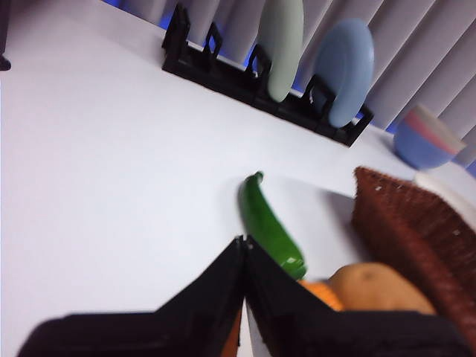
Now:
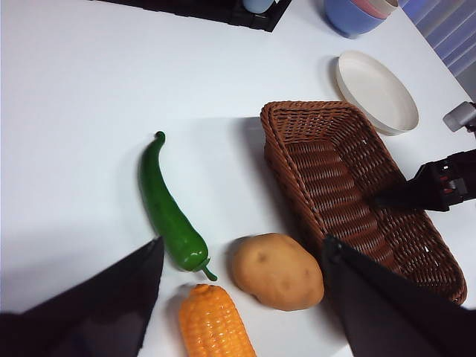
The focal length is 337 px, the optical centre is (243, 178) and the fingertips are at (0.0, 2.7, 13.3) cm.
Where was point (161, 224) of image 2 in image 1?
[259, 230]
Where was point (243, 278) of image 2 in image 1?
[345, 296]
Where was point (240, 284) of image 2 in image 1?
[342, 301]
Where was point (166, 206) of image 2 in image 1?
[267, 215]
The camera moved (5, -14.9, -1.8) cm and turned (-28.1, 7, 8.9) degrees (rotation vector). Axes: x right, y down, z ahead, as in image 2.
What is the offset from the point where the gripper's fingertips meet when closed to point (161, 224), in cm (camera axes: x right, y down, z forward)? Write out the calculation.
Same point in image 1: (259, 230)
Lens distortion: small
Without the rotation = (259, 230) rotated by (28.1, -7, -8.9) degrees = (212, 60)
Shift in y = 60 − 224 = -164 px
Pixels from centre = 60 − 178 = -118 px
Depth = (focal length × move down − pixels from centre × move ahead) ÷ shift = (337 × (-14.9) − (-118) × (-1.8)) ÷ (-164) = (-5021.3 − 212.4) ÷ (-164) = -5233.7 ÷ (-164) = 31.9 cm
Right of the camera = (x − centre x) × depth ÷ focal length = (161 − 243) × 31.9 ÷ 337 = -7.8 cm
Down from the camera = (y − centre y) × depth ÷ focal length = (224 − 178) × 31.9 ÷ 337 = 4.4 cm
Offset = (right, down, depth) − fingertips = (-7.8, 4.4, 31.9) − (0.0, 2.7, 13.3) = (-7.8, 1.7, 18.6) cm
If I closed now, would that point be between the fingertips? no
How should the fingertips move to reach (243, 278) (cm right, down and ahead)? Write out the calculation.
Same point in image 1: (345, 296)
Lens distortion: small
Without the rotation = (345, 296) rotated by (28.1, -7, -8.9) degrees = (301, 112)
Shift in y = 112 − 278 = -166 px
Pixels from centre = 112 − 178 = -66 px
Depth = (focal length × move down − pixels from centre × move ahead) ÷ shift = (337 × (-14.9) − (-66) × (-1.8)) ÷ (-166) = (-5021.3 − 118.8) ÷ (-166) = -5140.1 ÷ (-166) = 31.0 cm
Right of the camera = (x − centre x) × depth ÷ focal length = (243 − 243) × 31.0 ÷ 337 = 0.0 cm
Down from the camera = (y − centre y) × depth ÷ focal length = (278 − 178) × 31.0 ÷ 337 = 9.2 cm
Offset = (right, down, depth) − fingertips = (0.0, 9.2, 31.0) − (0.0, 2.7, 13.3) = (0.0, 6.5, 17.7) cm
If I closed now, would that point be between the fingertips? no
